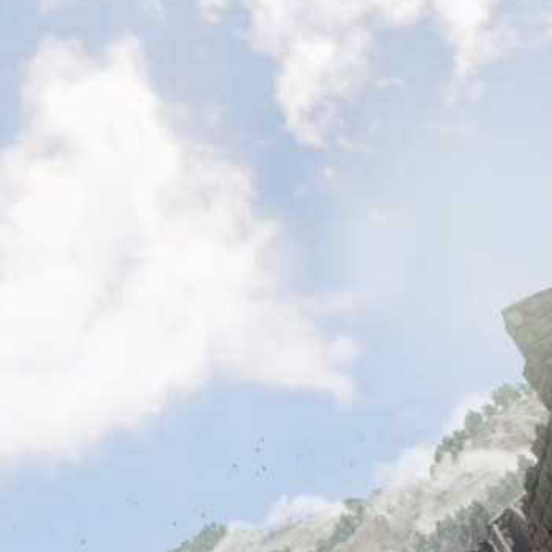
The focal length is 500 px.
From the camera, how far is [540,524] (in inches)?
586

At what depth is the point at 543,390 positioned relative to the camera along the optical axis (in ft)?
30.5

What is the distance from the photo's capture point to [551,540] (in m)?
14.6

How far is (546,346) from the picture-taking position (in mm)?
8773
